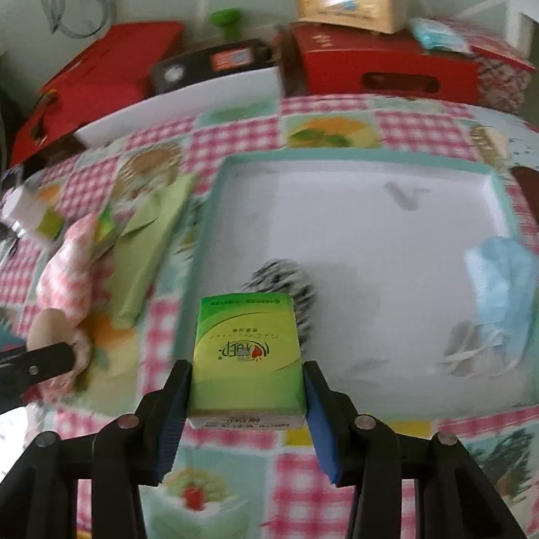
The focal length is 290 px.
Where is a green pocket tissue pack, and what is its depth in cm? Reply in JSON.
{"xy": [246, 382], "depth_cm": 10.6}
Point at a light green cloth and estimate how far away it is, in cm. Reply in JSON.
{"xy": [142, 241], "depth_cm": 29.8}
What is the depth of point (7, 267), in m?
0.378
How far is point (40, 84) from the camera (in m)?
0.541
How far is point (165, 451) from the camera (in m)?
0.072
